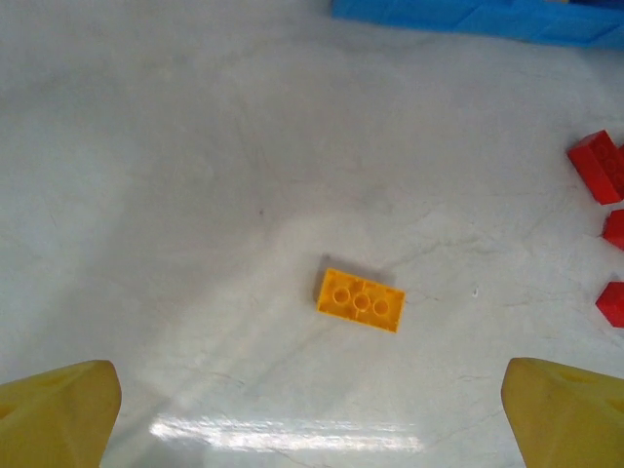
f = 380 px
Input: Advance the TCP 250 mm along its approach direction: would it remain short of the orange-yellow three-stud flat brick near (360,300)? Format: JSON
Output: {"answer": false}
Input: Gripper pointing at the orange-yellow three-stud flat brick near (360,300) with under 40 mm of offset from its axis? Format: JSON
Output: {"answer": false}
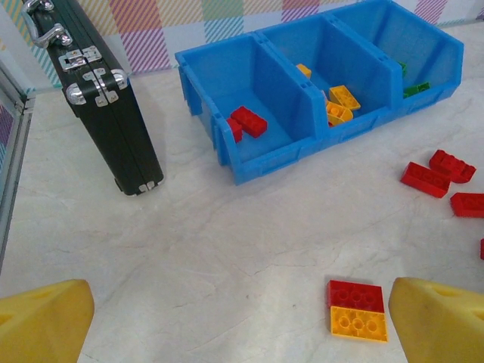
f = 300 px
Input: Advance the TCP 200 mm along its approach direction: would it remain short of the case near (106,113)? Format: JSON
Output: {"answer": true}
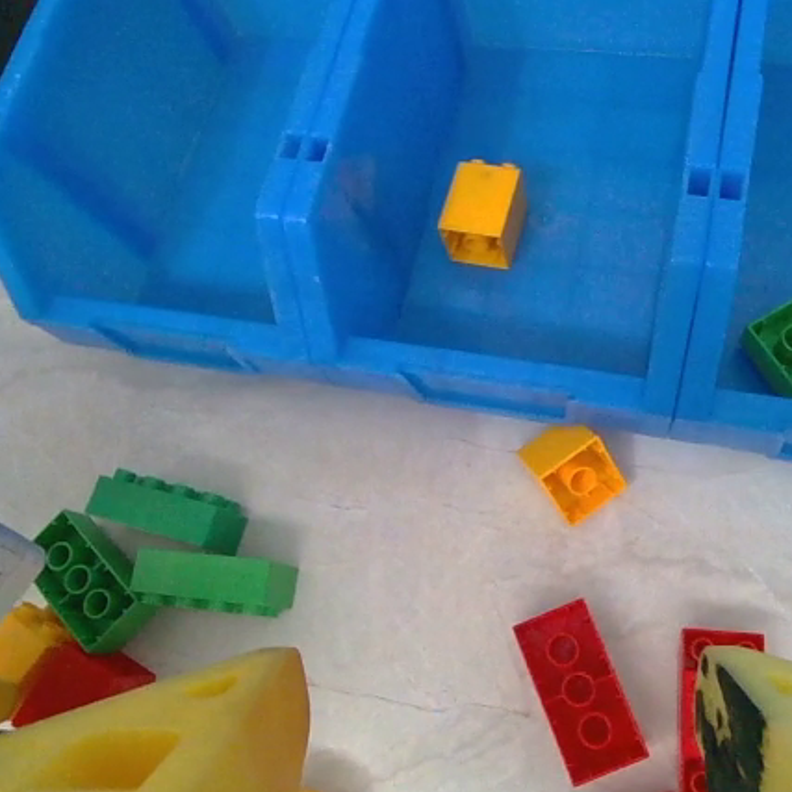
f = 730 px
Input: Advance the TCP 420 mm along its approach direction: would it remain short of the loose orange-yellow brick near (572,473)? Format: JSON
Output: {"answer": false}
